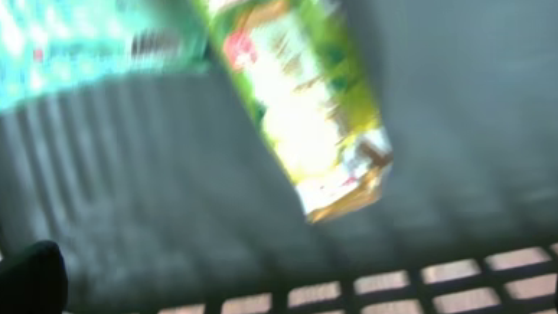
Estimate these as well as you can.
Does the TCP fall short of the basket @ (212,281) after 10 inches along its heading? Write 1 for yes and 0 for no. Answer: 0
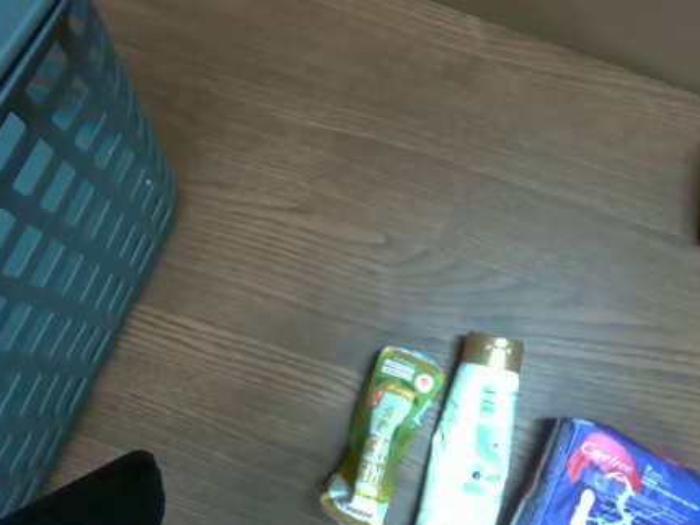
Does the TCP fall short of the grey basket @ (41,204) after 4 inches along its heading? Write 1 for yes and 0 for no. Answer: 1
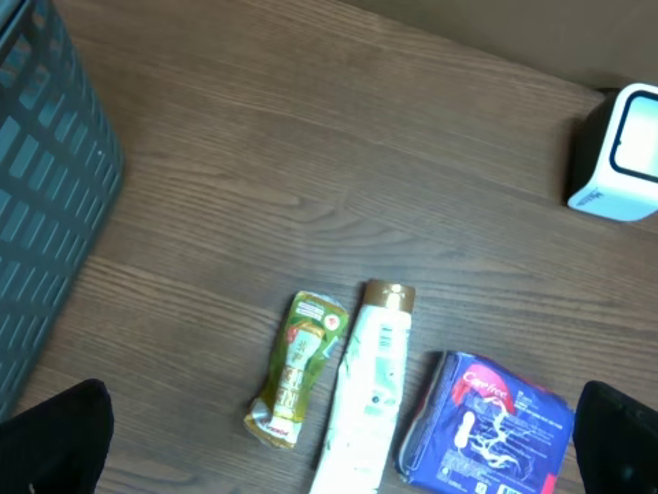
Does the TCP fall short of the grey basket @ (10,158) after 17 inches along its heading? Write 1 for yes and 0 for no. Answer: 0
